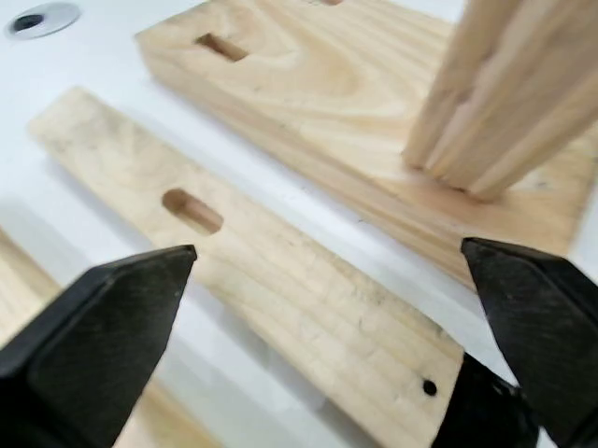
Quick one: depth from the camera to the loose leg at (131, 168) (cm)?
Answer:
13.1 cm from the camera.
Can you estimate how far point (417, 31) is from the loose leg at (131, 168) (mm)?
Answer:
Roughly 188 mm in a straight line.
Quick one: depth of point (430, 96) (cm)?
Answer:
9.9 cm.
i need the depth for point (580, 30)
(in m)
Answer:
About 0.063 m.
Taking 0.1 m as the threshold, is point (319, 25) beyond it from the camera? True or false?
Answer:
True.
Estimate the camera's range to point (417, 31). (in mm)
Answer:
The camera is 182 mm from point (417, 31).
